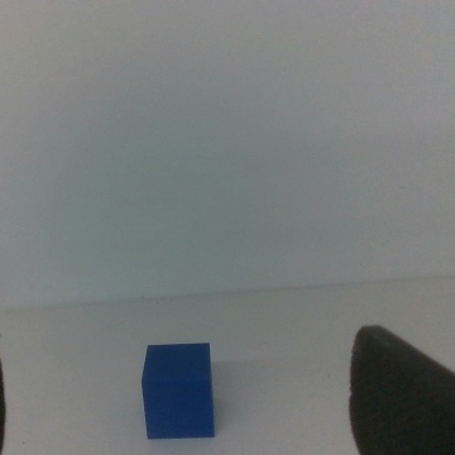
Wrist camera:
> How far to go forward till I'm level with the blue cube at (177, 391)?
That'd be 24 centimetres.
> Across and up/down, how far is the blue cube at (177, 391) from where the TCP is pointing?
I'd say 1 centimetre to the right and 19 centimetres down.
